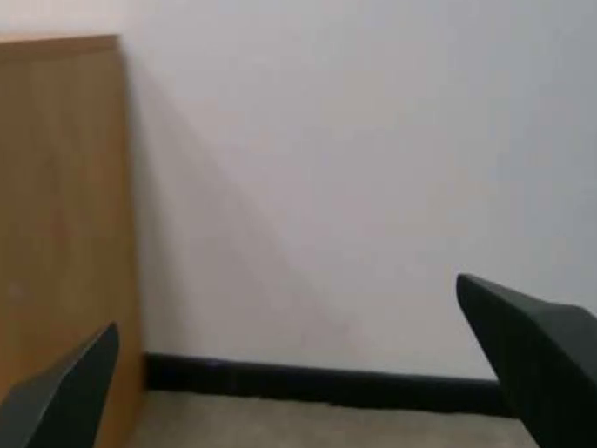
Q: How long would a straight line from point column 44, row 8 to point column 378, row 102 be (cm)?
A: Around 47.1 centimeters, point to point.
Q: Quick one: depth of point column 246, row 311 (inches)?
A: It's roughly 27.1 inches from the lens.
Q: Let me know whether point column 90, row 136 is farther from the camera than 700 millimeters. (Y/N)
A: N
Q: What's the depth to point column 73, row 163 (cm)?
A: That's 45.3 centimeters.
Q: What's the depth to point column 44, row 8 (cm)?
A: Close to 56.4 centimeters.
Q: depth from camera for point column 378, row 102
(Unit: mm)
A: Somewhere near 594 millimeters.
